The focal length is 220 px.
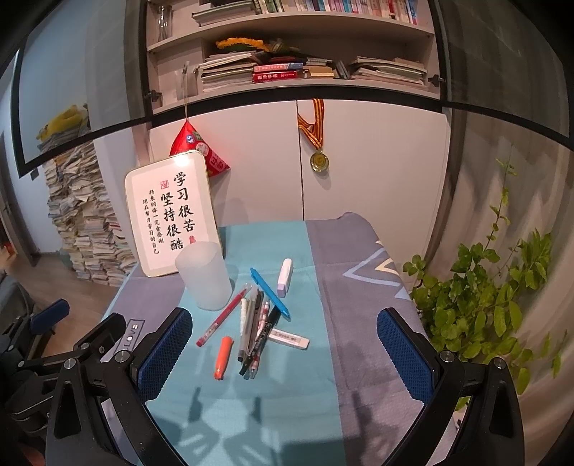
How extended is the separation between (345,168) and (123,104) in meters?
0.78

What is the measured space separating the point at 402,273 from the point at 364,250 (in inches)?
22.59

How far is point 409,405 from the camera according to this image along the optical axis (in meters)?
0.18

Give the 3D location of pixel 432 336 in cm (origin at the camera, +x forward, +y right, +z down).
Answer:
(44.8, 38.5, 24.0)

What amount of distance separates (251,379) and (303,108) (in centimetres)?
66.1

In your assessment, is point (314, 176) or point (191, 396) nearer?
point (191, 396)

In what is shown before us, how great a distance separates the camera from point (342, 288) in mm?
364

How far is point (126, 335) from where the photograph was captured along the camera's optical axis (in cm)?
29.1

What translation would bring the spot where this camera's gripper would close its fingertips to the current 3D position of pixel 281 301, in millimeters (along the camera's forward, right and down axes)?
(226, -7, 57)

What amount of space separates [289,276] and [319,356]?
154 mm

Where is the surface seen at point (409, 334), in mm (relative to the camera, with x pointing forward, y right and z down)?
(78, 53, 38)

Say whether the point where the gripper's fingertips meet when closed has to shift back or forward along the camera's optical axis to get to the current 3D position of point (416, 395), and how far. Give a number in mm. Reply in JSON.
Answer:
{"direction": "back", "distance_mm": 70}

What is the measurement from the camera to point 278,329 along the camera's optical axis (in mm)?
310

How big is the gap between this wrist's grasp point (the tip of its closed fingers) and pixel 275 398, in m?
0.18

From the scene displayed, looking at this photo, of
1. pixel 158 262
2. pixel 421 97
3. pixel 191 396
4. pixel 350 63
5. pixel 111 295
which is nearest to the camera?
pixel 191 396

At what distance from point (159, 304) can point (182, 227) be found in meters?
0.16

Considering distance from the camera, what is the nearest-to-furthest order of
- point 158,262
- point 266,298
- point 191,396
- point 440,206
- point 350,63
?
point 191,396 → point 266,298 → point 158,262 → point 350,63 → point 440,206

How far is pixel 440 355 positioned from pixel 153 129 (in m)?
0.86

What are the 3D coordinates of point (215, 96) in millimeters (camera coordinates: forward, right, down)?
(554, -217, -464)

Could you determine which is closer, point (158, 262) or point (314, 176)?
point (158, 262)

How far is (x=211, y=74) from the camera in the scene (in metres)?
0.54

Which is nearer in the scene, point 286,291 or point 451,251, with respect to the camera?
point 286,291

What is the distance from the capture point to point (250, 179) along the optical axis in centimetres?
69.7

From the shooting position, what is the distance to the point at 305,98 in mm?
556

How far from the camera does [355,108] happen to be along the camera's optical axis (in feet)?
1.79

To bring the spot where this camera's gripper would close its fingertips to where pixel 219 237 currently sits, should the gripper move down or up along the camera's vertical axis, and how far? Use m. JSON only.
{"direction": "up", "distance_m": 0.052}

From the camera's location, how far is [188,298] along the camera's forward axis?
0.37m
